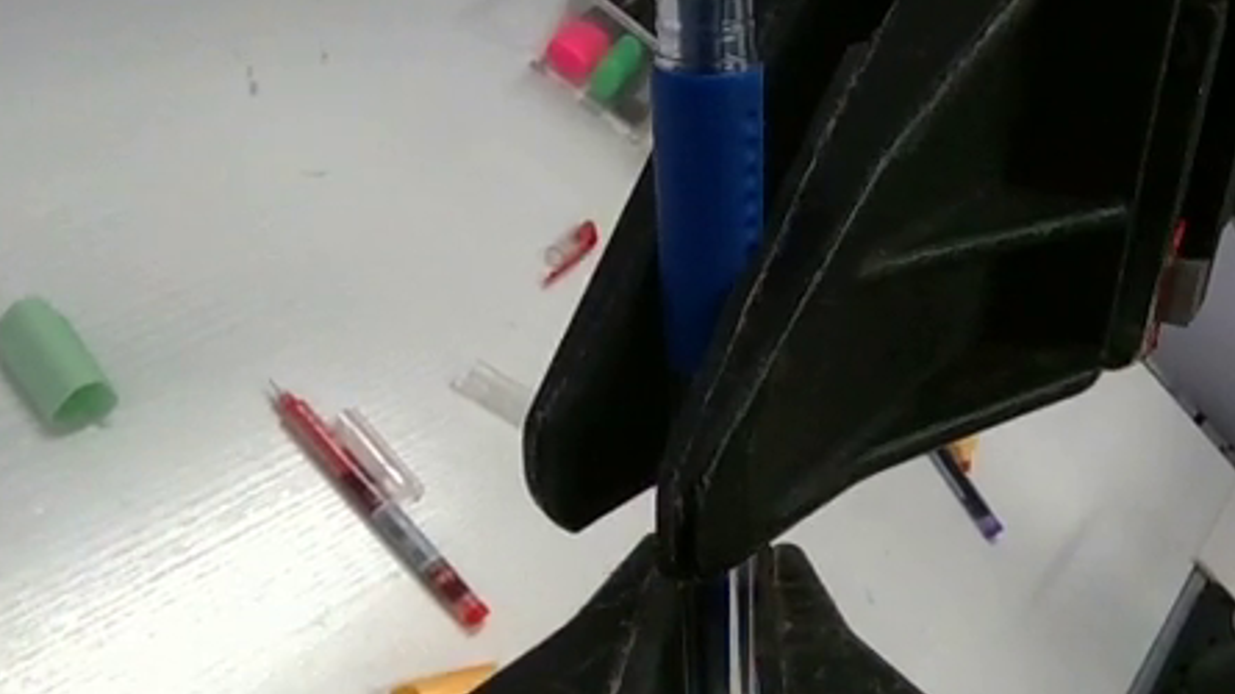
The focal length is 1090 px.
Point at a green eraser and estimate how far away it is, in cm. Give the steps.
Position in the image: (40, 345)
Edge pixels: (12, 309), (89, 424)
Size in the image = √((89 − 12)² + (424 − 309)²) = 138 px
Real size ≈ 4.4 cm
Distance = focal length × real size / size in the image = 1090 × 4.4 / 138 = 34.8 cm
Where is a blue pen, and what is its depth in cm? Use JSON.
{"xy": [706, 73], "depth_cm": 9.4}
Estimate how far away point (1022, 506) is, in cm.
63.1
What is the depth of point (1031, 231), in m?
0.134
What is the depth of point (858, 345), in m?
0.119
